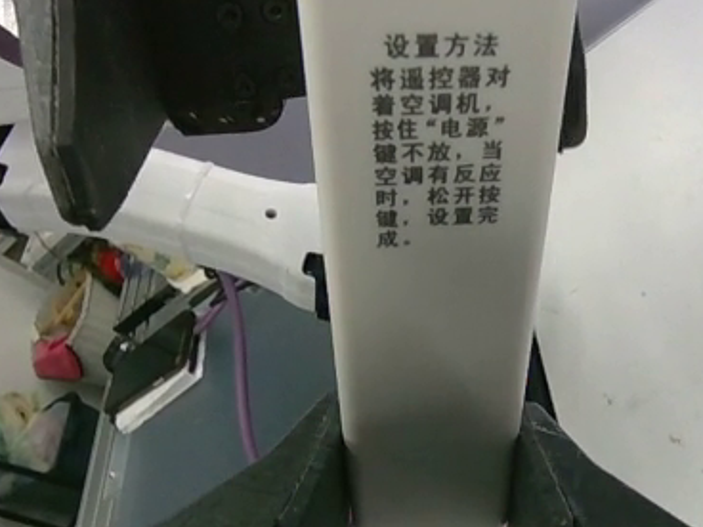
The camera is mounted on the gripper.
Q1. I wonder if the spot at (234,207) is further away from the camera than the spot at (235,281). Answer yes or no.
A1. no

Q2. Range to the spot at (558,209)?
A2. about 553 millimeters

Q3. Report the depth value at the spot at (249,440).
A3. about 677 millimeters

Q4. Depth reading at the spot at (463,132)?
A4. about 91 millimeters

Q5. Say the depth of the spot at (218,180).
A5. about 457 millimeters

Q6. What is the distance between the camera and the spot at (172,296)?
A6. about 992 millimeters

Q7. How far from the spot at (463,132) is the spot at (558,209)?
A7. about 484 millimeters

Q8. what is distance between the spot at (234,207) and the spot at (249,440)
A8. about 297 millimeters

